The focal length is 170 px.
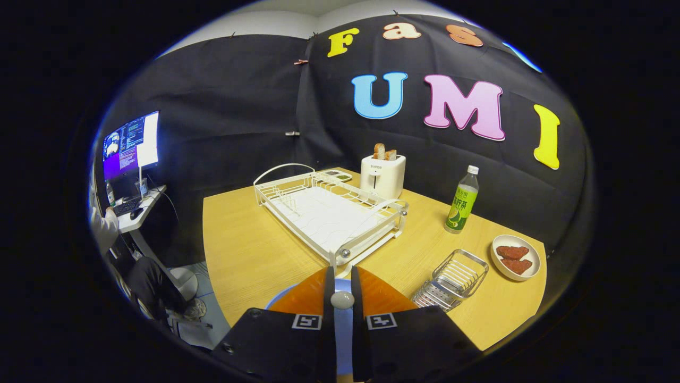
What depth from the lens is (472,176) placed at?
34.8 centimetres

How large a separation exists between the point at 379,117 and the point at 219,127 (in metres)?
0.866

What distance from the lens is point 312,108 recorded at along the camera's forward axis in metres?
1.001

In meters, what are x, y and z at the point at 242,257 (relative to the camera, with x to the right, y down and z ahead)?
(-0.232, 0.152, 0.327)

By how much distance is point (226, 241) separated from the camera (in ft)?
1.209

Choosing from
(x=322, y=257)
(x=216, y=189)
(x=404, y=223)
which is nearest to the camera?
(x=322, y=257)

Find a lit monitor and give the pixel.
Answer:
(131, 142)

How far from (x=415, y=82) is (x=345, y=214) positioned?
2.342ft

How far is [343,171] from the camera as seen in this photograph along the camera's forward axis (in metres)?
0.927

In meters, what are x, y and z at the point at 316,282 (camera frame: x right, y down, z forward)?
(-0.020, 0.069, 0.111)

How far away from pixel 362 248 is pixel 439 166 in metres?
0.533

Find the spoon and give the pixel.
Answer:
(342, 299)

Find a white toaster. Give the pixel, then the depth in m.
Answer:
(382, 175), 0.499 m

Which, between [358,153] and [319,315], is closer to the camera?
[319,315]

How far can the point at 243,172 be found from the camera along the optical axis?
91.6cm

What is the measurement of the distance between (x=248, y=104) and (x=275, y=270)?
40.39 inches

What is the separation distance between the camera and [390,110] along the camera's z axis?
690 millimetres

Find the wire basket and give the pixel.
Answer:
(451, 279)

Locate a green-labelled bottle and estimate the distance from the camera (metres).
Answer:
(462, 201), 0.372 metres

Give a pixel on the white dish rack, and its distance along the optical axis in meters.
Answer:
(329, 213), 0.510 meters

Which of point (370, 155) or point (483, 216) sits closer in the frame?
point (483, 216)

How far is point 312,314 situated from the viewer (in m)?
0.072

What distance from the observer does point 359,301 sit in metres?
0.087
